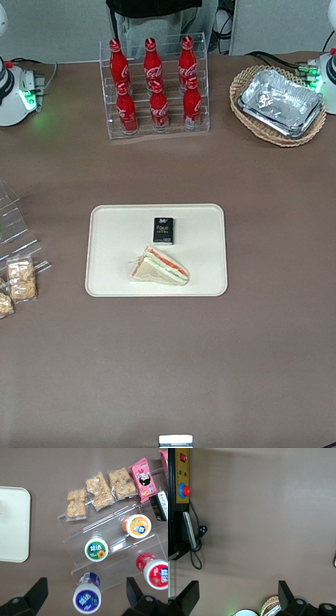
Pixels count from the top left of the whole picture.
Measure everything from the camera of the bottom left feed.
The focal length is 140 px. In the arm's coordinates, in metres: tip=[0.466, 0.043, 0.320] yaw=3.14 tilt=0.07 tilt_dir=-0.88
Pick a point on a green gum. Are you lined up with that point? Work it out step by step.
Green gum: pixel (96, 549)
Going straight down, the gripper lands at: (96, 550)
Gap right in the image ~ 0.000 m
Gap up in the image ~ 0.002 m
Image right, in the arm's axes = (cos(yaw), sin(yaw)) = (cos(3.14), sin(3.14)) = (-1.000, 0.002)
Image up, in the arm's axes = (-sin(yaw), cos(yaw)) = (-0.002, -1.000)
Move = gap right * image right + gap up * image up = 0.000 * (-1.000, 0.002) + 0.002 * (-0.002, -1.000) = (0.000, -0.002) m
Target = tip + move = (0.466, 0.043) + (0.000, -0.002) = (0.466, 0.041) m
Distance to move = sqrt(0.000**2 + (-0.002)**2) = 0.002 m
Lined up (within 0.02 m)? 0.002 < 0.02, so yes
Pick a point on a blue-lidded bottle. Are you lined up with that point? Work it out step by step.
Blue-lidded bottle: pixel (87, 598)
Going straight down, the gripper lands at: (96, 550)
Gap right in the image ~ -0.015 m
Gap up in the image ~ -0.078 m
Image right, in the arm's axes = (cos(yaw), sin(yaw)) = (cos(3.14), sin(3.14)) = (-1.000, 0.002)
Image up, in the arm's axes = (-sin(yaw), cos(yaw)) = (-0.002, -1.000)
Move = gap right * image right + gap up * image up = -0.015 * (-1.000, 0.002) + (-0.078) * (-0.002, -1.000) = (0.015, 0.078) m
Target = tip + move = (0.466, 0.043) + (0.015, 0.078) = (0.481, 0.121) m
Distance to move = sqrt(0.015**2 + 0.078**2) = 0.079 m
Lined up (within 0.02 m)? 0.079 >= 0.02, so no
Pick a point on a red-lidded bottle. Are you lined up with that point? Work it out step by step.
Red-lidded bottle: pixel (158, 573)
Going straight down, the gripper lands at: (96, 550)
Gap right in the image ~ 0.119 m
Gap up in the image ~ -0.033 m
Image right, in the arm's axes = (cos(yaw), sin(yaw)) = (cos(3.14), sin(3.14)) = (-1.000, 0.002)
Image up, in the arm's axes = (-sin(yaw), cos(yaw)) = (-0.002, -1.000)
Move = gap right * image right + gap up * image up = 0.119 * (-1.000, 0.002) + (-0.033) * (-0.002, -1.000) = (-0.119, 0.033) m
Target = tip + move = (0.466, 0.043) + (-0.119, 0.033) = (0.347, 0.076) m
Distance to move = sqrt((-0.119)**2 + 0.033**2) = 0.123 m
Lined up (within 0.02 m)? 0.123 >= 0.02, so no
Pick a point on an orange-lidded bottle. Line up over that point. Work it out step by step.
Orange-lidded bottle: pixel (137, 526)
Going straight down, the gripper lands at: (96, 550)
Gap right in the image ~ 0.096 m
Gap up in the image ~ 0.054 m
Image right, in the arm's axes = (cos(yaw), sin(yaw)) = (cos(3.14), sin(3.14)) = (-1.000, 0.002)
Image up, in the arm's axes = (-sin(yaw), cos(yaw)) = (-0.002, -1.000)
Move = gap right * image right + gap up * image up = 0.096 * (-1.000, 0.002) + 0.054 * (-0.002, -1.000) = (-0.096, -0.054) m
Target = tip + move = (0.466, 0.043) + (-0.096, -0.054) = (0.370, -0.011) m
Distance to move = sqrt((-0.096)**2 + (-0.054)**2) = 0.110 m
Already lined up (within 0.02 m)? 0.110 >= 0.02, so no
